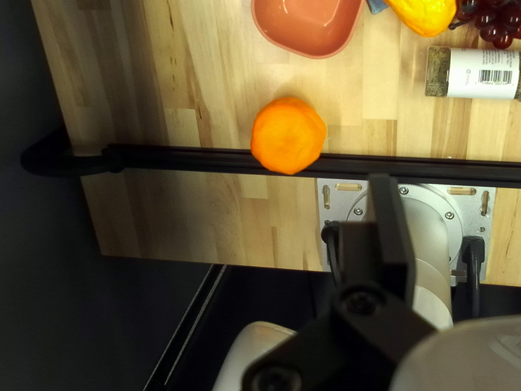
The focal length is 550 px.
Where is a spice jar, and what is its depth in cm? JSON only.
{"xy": [470, 73], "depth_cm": 47.3}
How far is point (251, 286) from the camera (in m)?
1.100
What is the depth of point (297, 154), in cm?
52.6
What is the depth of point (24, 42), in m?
0.591
